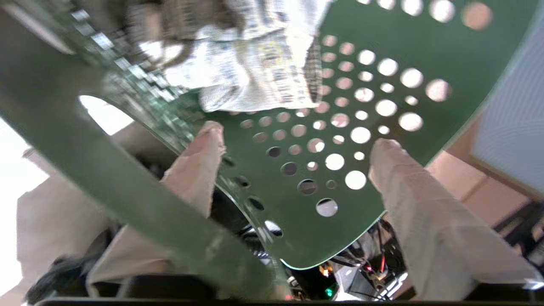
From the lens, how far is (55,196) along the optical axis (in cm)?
43.1

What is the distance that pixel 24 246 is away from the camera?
17.27 inches

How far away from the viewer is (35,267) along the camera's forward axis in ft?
1.523

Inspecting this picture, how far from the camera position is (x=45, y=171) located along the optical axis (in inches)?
16.15

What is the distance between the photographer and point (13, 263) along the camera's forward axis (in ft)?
1.447

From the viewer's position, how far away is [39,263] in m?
0.465

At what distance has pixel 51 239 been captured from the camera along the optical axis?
0.459m

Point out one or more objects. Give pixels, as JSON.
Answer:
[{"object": "basket wall", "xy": [365, 140]}, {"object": "pale printed cloth", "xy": [255, 72]}]
